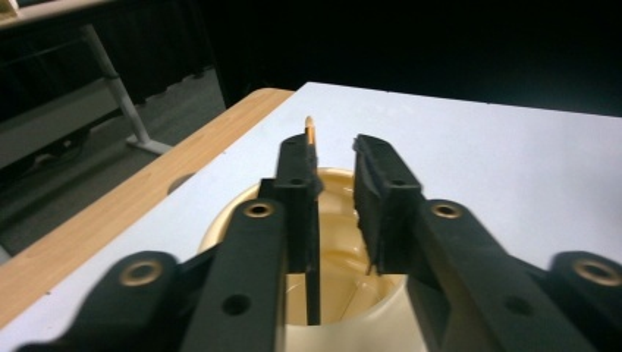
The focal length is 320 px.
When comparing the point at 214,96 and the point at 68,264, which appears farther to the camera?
the point at 214,96

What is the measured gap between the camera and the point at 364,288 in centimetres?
20.5

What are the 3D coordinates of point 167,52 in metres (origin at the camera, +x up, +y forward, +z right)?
(0.852, 2.172, -0.981)

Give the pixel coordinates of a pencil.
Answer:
(311, 134)

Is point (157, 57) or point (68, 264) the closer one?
point (68, 264)

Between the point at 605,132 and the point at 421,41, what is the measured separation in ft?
1.482

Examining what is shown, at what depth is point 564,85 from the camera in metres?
0.563

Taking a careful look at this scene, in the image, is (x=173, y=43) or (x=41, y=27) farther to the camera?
(x=173, y=43)

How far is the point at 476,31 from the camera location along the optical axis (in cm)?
61.2

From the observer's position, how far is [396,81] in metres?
0.787

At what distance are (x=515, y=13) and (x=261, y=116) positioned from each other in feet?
1.585

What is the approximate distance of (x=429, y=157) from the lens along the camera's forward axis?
32.2 cm

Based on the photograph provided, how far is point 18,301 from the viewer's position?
261 millimetres

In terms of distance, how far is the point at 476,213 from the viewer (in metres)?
0.260

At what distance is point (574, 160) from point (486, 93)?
41.1cm

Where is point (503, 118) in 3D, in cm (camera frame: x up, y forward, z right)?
(6.6, 36.1, 22.0)

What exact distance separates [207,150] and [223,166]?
78mm

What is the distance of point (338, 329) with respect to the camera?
100mm
